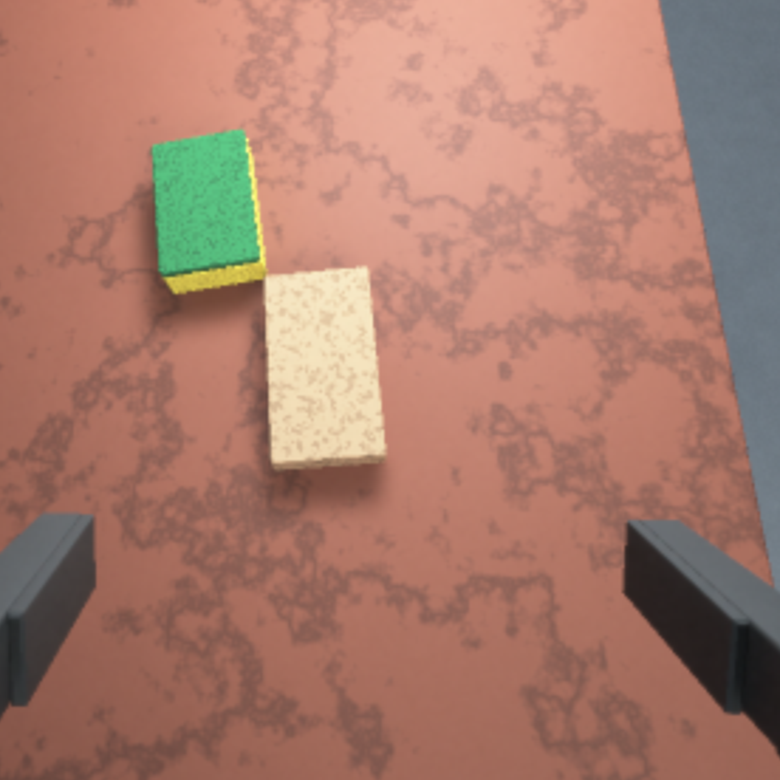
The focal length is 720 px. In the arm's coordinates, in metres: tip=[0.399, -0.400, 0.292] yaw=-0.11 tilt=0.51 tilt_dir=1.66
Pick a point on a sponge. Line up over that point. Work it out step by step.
Sponge: pixel (207, 213)
Spot straight below the gripper: (377, 579)
Gap right in the image: about -0.093 m
Gap up in the image: about 0.198 m
Image right, in the arm's axes = (cos(yaw), sin(yaw)) = (cos(-0.11), sin(-0.11)) = (0.994, -0.110)
Image up, in the arm's axes = (-sin(yaw), cos(yaw)) = (0.110, 0.994)
Move = gap right * image right + gap up * image up = -0.093 * (0.994, -0.110) + 0.198 * (0.110, 0.994) = (-0.071, 0.207) m
Goal = tip + move = (0.399, -0.400) + (-0.071, 0.207) = (0.328, -0.193) m
Length of the move = sqrt((-0.071)^2 + 0.207^2) = 0.219 m
Lined up to begin with (within 0.02 m)? 0.219 >= 0.02, so no
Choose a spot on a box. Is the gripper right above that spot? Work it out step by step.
Box: pixel (323, 371)
Spot straight below the gripper: (377, 579)
Gap right in the image: about -0.026 m
Gap up in the image: about 0.103 m
Image right, in the arm's axes = (cos(yaw), sin(yaw)) = (cos(-0.11), sin(-0.11)) = (0.994, -0.110)
Image up, in the arm's axes = (-sin(yaw), cos(yaw)) = (0.110, 0.994)
Move = gap right * image right + gap up * image up = -0.026 * (0.994, -0.110) + 0.103 * (0.110, 0.994) = (-0.015, 0.105) m
Goal = tip + move = (0.399, -0.400) + (-0.015, 0.105) = (0.384, -0.295) m
Length of the move = sqrt((-0.015)^2 + 0.105^2) = 0.106 m
Lined up (within 0.02 m)? 0.106 >= 0.02, so no
